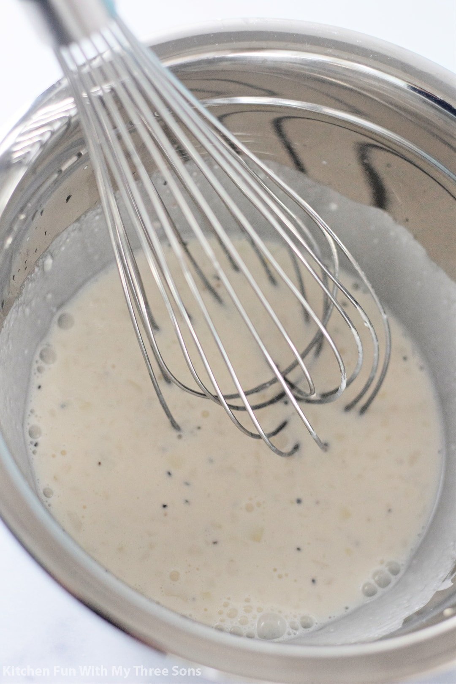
(1) Length of the straight line joining the spot at (250, 482) and the whisk wire loop at (248, 175)?
Solution: 10.3 cm
(2) What's the z-distance of the whisk wire loop at (248, 175) from the camera?
Solution: 30.8 cm
(3) Estimate depth: the spot at (398, 340).
Solution: 36.6 cm
(4) How far does the spot at (250, 482) lie from the point of view of this shot?
Solution: 33.1 cm
